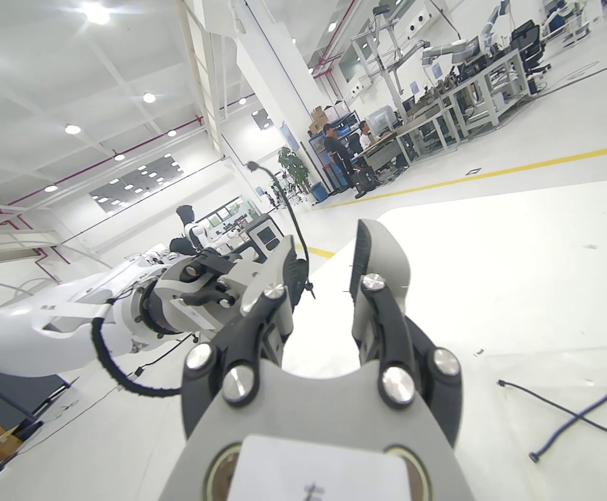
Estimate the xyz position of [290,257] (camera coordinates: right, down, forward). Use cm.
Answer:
(-1.6, 1.2, 11.4)

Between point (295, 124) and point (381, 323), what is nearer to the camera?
point (381, 323)

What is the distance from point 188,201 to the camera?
6175 mm

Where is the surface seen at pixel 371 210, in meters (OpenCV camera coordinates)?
(0.748, -0.363, 3.209)

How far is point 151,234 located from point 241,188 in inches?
107.43

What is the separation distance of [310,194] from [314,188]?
1.184 feet

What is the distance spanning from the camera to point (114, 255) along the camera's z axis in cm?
541.3

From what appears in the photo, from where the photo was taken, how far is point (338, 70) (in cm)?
619.9

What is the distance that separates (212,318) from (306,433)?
14.4 cm

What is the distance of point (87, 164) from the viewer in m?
5.345

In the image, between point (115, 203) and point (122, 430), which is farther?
point (115, 203)

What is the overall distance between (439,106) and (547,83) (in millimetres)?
1726

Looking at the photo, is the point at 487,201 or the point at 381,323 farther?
the point at 487,201

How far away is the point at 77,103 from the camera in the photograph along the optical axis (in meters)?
4.080

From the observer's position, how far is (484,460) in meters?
0.173

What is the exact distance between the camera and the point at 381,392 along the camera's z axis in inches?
2.16

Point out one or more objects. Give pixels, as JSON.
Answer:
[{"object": "zip tie", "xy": [289, 214]}]

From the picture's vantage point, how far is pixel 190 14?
3.946 meters
